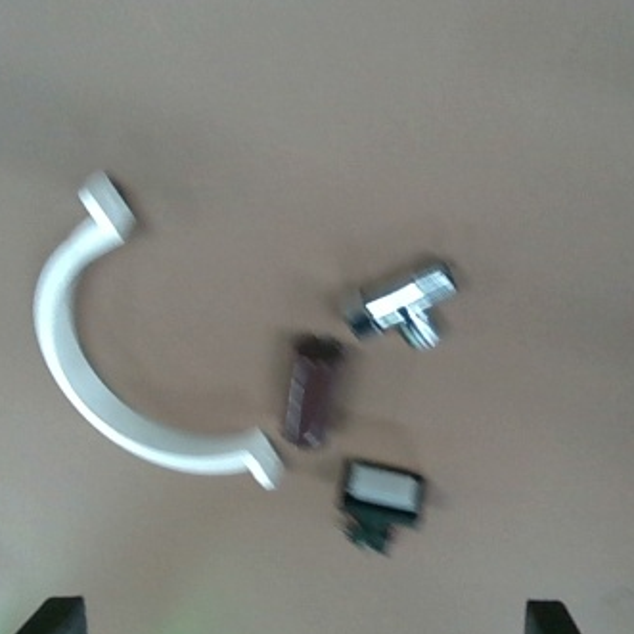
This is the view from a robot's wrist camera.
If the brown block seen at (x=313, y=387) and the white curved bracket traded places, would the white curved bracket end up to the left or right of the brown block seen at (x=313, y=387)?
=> Right
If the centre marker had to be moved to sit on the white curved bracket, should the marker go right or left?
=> Left
